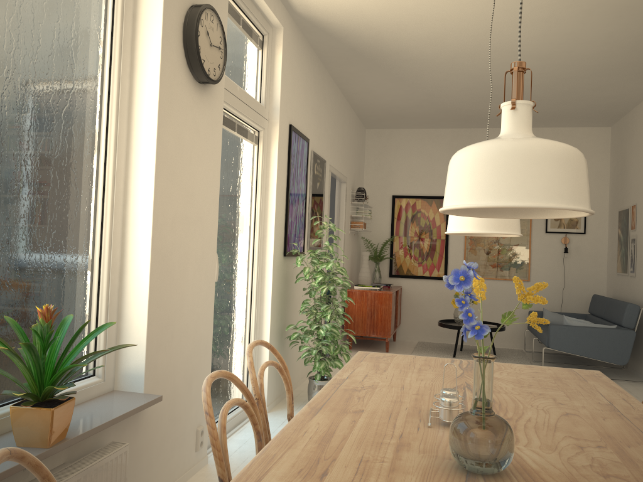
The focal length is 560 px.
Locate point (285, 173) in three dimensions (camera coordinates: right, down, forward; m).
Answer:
(-0.27, -0.47, 4.16)

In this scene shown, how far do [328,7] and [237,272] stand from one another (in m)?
2.00

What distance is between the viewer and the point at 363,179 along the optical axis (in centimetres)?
775

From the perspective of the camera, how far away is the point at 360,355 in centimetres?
214

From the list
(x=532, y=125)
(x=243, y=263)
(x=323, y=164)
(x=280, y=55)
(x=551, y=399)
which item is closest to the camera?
(x=551, y=399)

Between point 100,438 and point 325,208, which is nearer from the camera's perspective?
point 100,438

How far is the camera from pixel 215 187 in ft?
9.66

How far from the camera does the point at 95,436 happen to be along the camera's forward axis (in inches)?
79.2

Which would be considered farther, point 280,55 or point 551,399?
point 280,55

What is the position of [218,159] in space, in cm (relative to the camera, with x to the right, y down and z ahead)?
(-55, -42, 298)

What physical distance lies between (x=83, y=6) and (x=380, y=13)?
2.45 meters

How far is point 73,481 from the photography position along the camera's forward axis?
174 centimetres

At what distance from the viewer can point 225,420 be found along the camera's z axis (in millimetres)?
1337

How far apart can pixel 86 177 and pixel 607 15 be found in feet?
12.0

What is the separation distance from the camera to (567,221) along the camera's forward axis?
717cm

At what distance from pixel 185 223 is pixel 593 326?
456cm

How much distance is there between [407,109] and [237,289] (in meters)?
3.91

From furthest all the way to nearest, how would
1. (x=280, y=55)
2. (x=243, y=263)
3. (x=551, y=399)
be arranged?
(x=280, y=55) > (x=243, y=263) > (x=551, y=399)

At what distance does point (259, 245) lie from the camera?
3905mm

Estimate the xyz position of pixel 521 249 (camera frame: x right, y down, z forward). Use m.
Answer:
(2.62, 0.16, 7.29)

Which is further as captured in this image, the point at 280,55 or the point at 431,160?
the point at 431,160

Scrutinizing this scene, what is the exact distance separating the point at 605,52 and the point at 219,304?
3759 millimetres

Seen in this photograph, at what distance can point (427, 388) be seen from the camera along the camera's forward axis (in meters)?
1.65
